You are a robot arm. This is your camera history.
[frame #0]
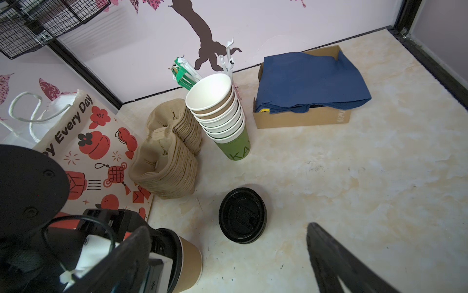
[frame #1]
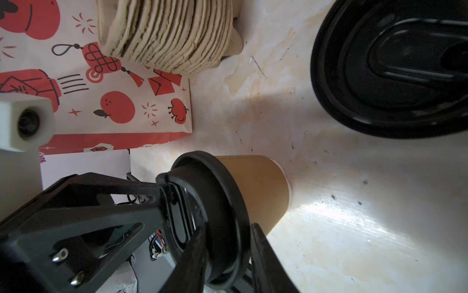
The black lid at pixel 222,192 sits 22 millimeters from the gripper's fingertips.
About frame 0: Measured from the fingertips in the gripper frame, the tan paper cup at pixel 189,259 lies 64 millimeters to the left, 185 millimeters down and 92 millimeters forward.
